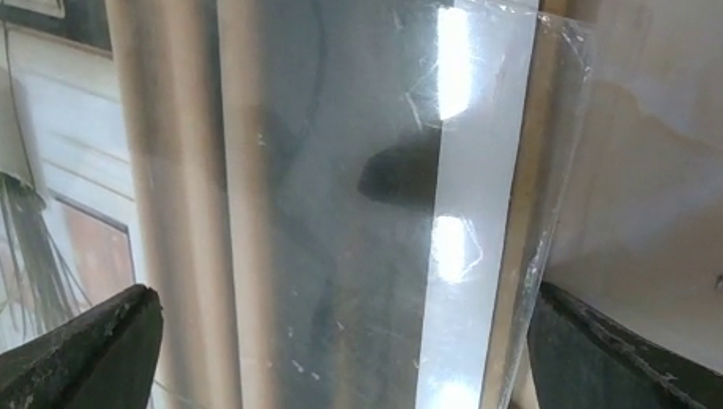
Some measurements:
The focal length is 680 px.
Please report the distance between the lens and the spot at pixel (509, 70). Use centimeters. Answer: 13 centimeters.
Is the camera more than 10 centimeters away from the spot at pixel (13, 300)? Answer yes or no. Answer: Yes.
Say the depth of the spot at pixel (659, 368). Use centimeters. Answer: 10 centimeters.
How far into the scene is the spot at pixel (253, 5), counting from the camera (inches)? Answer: 6 inches.
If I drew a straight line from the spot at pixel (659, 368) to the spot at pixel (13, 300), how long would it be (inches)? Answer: 11 inches.
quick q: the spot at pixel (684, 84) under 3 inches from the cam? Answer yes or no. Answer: No.
